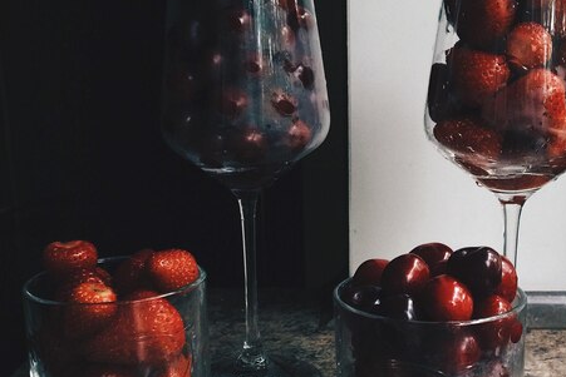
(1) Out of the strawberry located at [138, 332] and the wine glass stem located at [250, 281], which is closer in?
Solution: The strawberry
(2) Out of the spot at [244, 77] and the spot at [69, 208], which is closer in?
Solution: The spot at [244, 77]
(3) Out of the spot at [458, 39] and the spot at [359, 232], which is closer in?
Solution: The spot at [458, 39]
